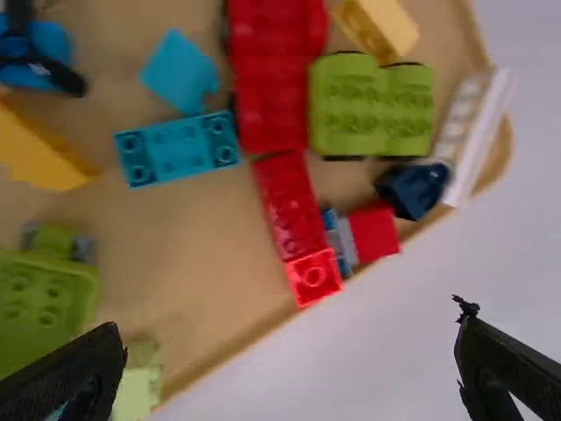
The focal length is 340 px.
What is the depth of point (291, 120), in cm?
20.0
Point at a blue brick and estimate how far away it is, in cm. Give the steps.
Pixel: (164, 153)
Opposite edges: (120, 162), (236, 137)
Size in pixels = √((236 - 120)² + (162 - 137)²) = 119 px
Physical size ≈ 6.5 cm
Depth = focal length · physical size / size in pixels = 340 · 6.5 / 119 = 18.6 cm
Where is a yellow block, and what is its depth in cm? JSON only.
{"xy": [39, 158], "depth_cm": 16.4}
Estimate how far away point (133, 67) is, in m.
0.197
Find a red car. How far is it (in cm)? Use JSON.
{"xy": [275, 37], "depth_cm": 18.9}
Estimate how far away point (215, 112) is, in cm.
21.1
